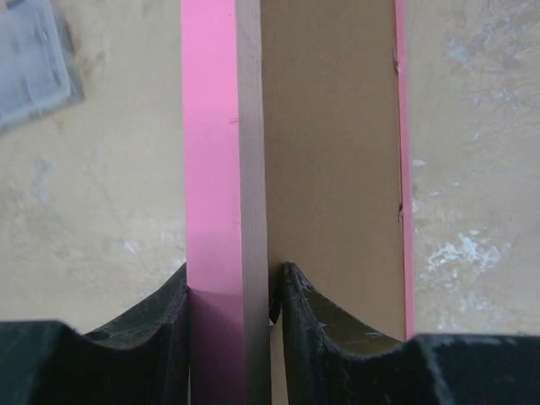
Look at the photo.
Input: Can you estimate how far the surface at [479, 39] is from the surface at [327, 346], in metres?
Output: Best guess: 0.429 metres.
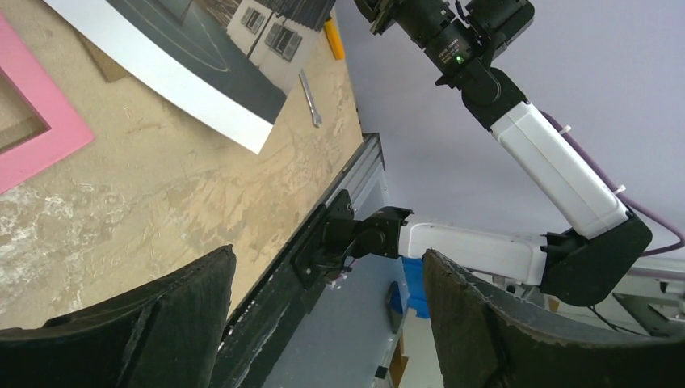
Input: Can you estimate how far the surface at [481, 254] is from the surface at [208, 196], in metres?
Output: Best guess: 0.353 metres.
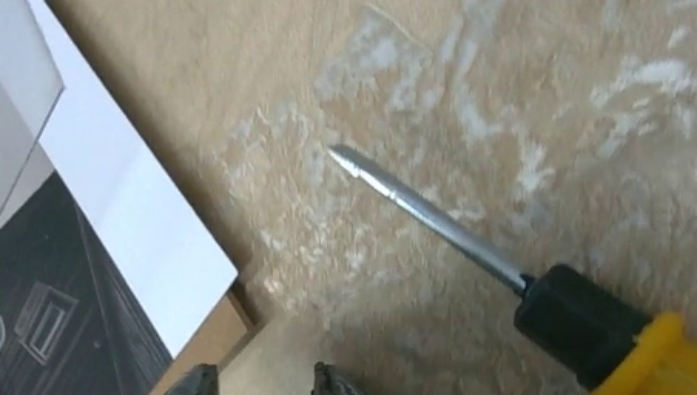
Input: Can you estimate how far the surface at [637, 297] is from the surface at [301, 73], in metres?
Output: Best guess: 0.078 metres.
